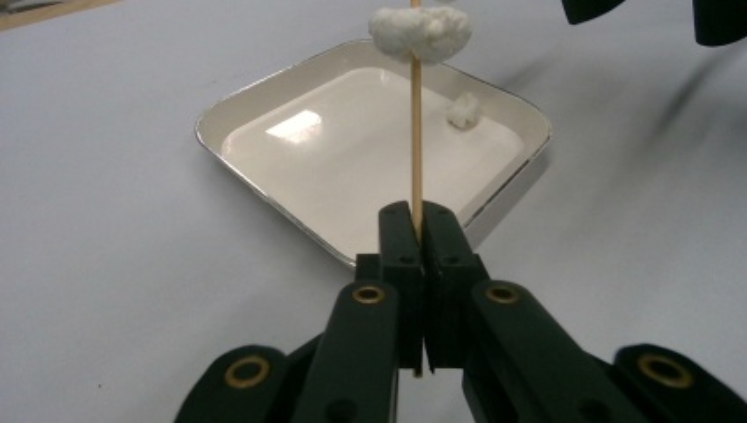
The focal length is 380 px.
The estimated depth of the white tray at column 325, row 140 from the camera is 0.218 m.
